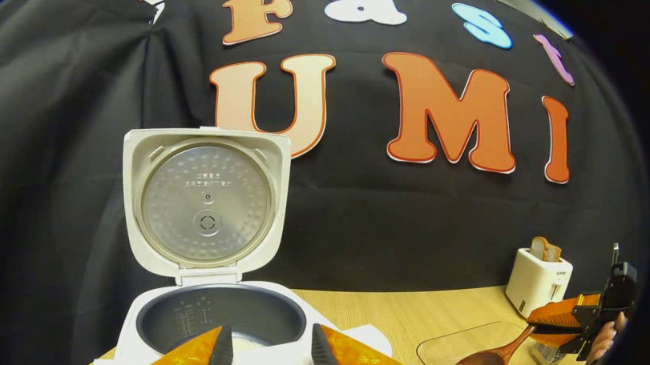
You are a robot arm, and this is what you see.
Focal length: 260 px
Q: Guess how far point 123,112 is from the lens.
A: Roughly 58.8 centimetres.
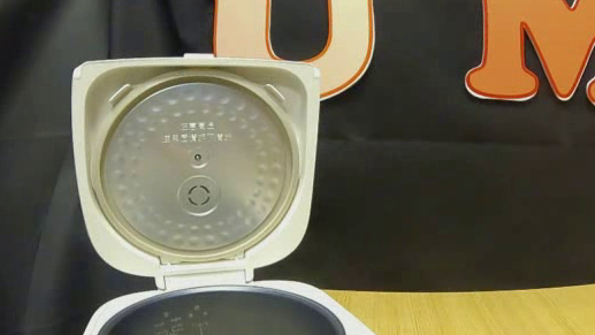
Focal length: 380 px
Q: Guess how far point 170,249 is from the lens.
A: Roughly 36.8 centimetres.
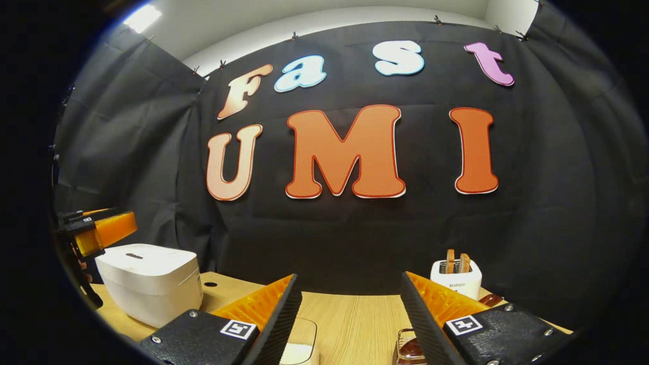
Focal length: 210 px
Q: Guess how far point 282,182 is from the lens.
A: Roughly 68.6 centimetres.
